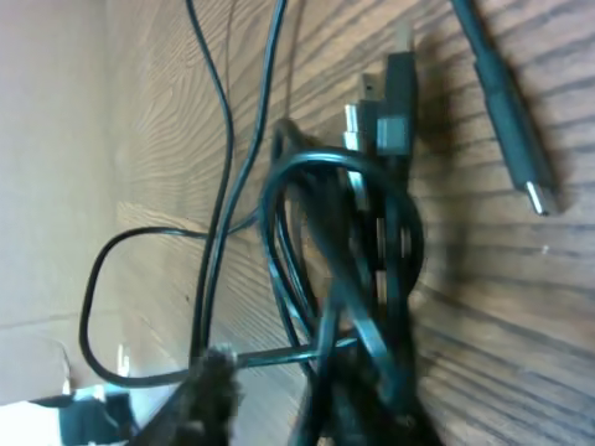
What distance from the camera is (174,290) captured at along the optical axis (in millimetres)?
419

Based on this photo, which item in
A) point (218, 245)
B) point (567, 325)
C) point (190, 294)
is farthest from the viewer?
point (190, 294)

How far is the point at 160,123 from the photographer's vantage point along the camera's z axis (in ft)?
1.399

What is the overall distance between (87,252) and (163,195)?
42.9 centimetres

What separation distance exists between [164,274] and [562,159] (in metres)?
0.429

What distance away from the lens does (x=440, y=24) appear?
4.58 inches

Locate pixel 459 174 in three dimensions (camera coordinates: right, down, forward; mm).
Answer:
(45, -14, 114)

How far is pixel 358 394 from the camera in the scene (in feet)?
0.230

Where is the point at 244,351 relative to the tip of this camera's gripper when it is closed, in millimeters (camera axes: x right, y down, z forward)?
(-31, 49, 164)

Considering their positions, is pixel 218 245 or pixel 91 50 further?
pixel 91 50

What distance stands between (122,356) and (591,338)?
34.67 inches

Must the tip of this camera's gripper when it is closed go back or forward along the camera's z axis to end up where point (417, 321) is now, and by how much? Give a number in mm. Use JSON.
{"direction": "forward", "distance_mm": 37}

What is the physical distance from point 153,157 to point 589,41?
45.1cm

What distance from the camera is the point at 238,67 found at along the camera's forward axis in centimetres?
23.8

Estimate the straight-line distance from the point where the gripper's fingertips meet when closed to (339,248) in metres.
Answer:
0.031

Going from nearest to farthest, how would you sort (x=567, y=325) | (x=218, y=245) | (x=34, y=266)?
1. (x=567, y=325)
2. (x=218, y=245)
3. (x=34, y=266)

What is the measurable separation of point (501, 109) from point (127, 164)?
0.640 m

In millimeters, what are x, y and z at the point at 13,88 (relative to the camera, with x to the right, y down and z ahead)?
(-502, -237, 684)

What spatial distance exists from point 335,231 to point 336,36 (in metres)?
0.095

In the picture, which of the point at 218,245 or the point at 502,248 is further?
the point at 218,245

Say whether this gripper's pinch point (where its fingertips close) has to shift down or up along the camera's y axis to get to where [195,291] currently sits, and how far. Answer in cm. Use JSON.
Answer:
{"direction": "down", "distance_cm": 2.6}

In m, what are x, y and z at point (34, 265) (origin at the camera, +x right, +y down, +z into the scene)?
(-0.484, 0.079, 0.717)

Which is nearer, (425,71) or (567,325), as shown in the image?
(567,325)

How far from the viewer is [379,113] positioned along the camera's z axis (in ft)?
0.347

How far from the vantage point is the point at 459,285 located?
11.7 centimetres

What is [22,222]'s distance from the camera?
70.5 centimetres

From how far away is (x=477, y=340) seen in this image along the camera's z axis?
0.371 feet
